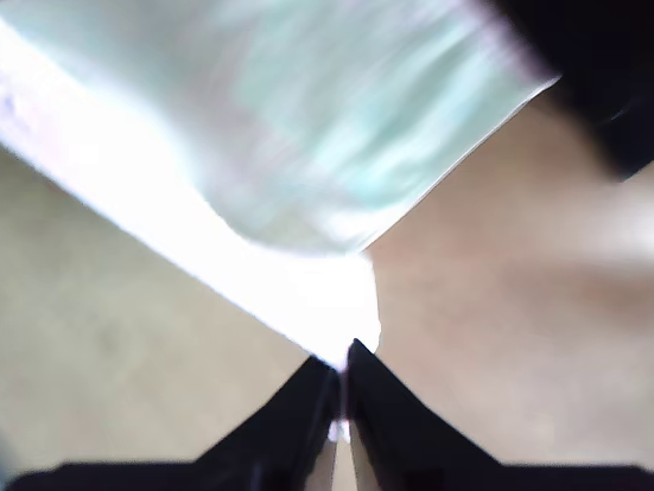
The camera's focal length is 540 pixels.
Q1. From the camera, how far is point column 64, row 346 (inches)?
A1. The camera is 13.5 in from point column 64, row 346.

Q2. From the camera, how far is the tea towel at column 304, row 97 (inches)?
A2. The camera is 14.2 in from the tea towel at column 304, row 97.

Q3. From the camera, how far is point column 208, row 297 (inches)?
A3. The camera is 13.8 in from point column 208, row 297.

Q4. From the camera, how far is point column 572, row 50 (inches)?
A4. The camera is 14.7 in from point column 572, row 50.

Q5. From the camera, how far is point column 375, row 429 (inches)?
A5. The camera is 3.5 in from point column 375, row 429.

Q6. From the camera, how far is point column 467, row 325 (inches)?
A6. The camera is 14.4 in from point column 467, row 325.

